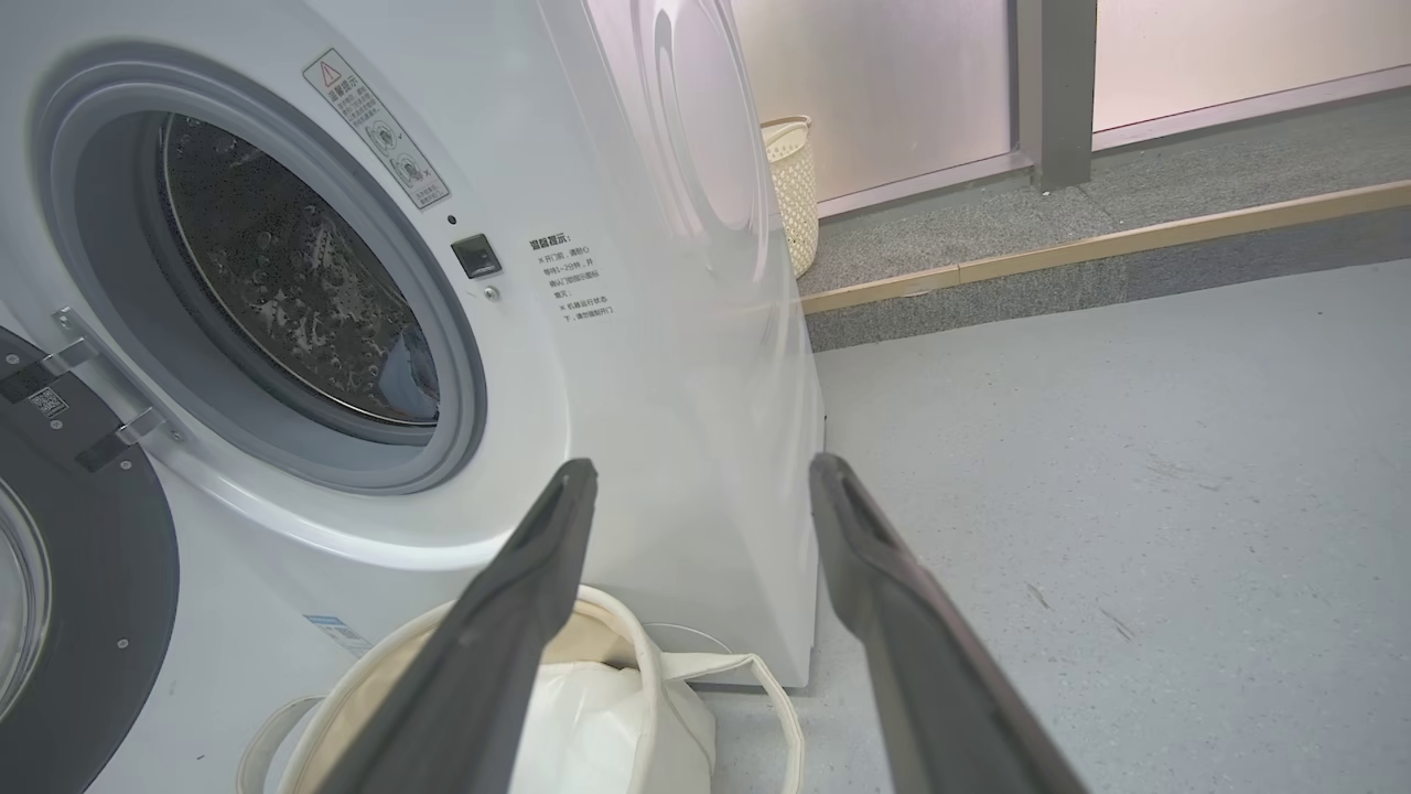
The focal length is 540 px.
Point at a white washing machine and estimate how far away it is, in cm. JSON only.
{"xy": [394, 255], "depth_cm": 32.0}
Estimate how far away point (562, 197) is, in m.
0.263
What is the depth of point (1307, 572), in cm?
48.3
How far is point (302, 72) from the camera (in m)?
0.268
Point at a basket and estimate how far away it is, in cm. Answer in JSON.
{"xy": [786, 130], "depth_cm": 94.7}
